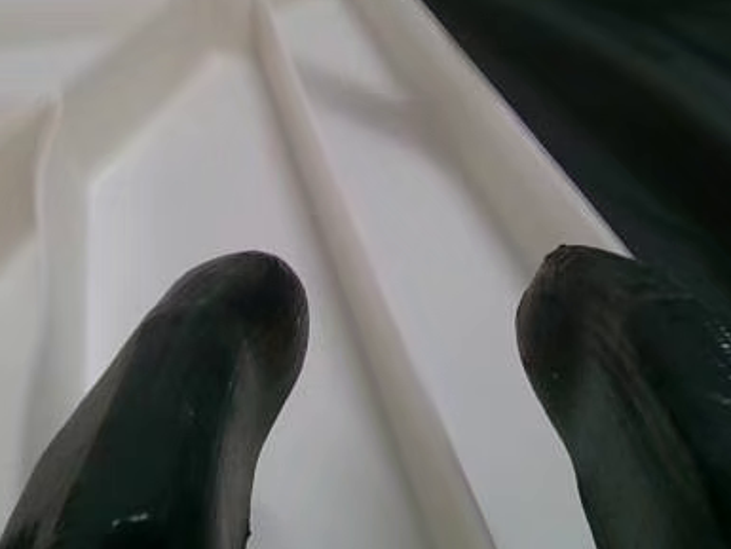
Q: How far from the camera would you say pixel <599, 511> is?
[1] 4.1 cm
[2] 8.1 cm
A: 2
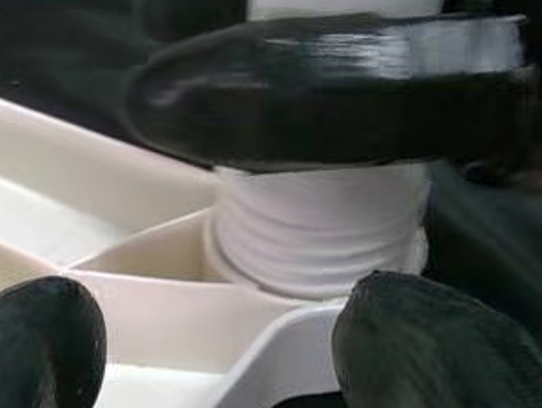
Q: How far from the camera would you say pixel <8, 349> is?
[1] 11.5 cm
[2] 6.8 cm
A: 2
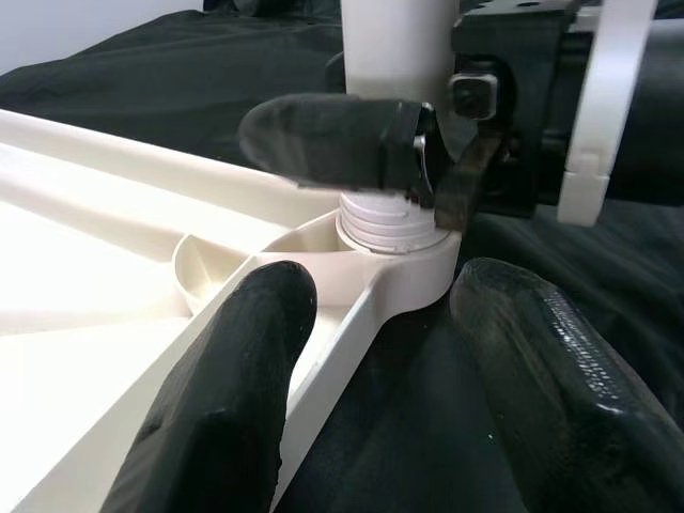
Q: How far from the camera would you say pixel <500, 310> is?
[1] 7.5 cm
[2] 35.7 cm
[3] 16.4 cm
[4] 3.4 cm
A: 1
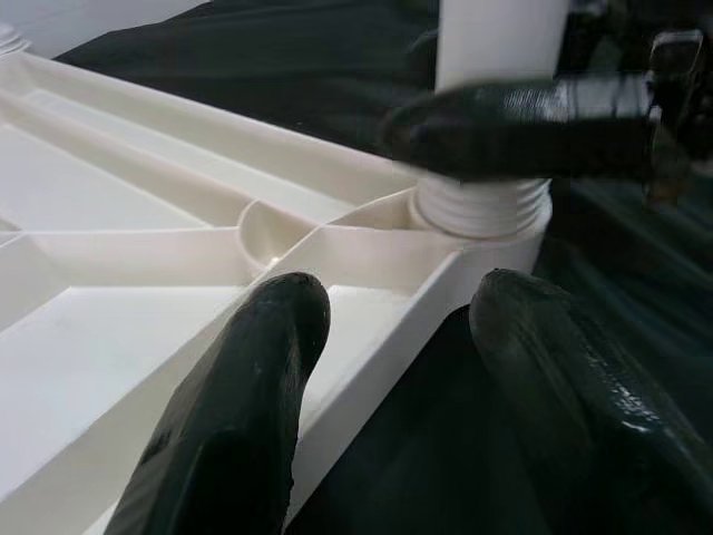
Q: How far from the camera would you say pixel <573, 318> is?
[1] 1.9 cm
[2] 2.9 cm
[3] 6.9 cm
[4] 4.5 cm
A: 3
